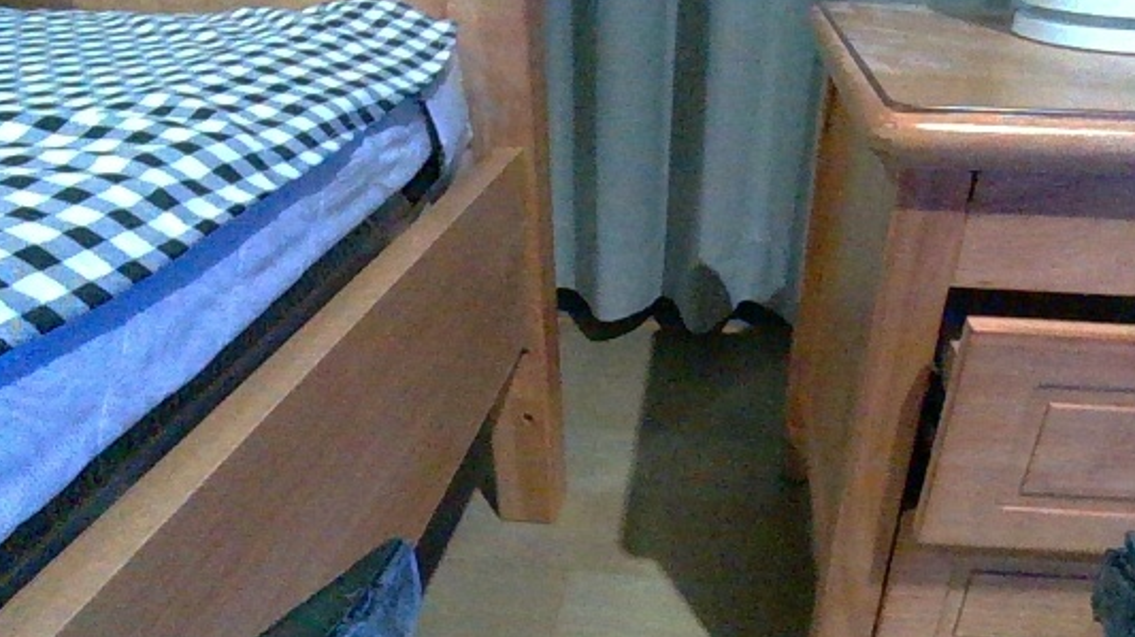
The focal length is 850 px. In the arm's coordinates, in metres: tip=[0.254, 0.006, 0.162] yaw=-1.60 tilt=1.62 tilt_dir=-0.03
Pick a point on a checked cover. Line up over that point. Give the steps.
Checked cover: pixel (188, 133)
Going straight down, the gripper lands: below the image
Offset right in the image ~ -0.198 m
Offset up in the image ~ 0.260 m
Image right, in the arm's axes = (cos(yaw), sin(yaw)) = (cos(-1.60), sin(-1.60)) = (-0.029, -1.000)
Image up, in the arm's axes = (-sin(yaw), cos(yaw)) = (1.000, -0.029)
Move = offset right * image right + offset up * image up = -0.198 * (-0.029, -1.000) + 0.260 * (1.000, -0.029) = (0.266, 0.190) m
New position = tip + move = (0.254, 0.006) + (0.266, 0.190) = (0.520, 0.196) m
Length of the move = sqrt(0.266**2 + 0.190**2) = 0.327 m
Already lined up (within 0.02 m)? 0.327 >= 0.02, so no
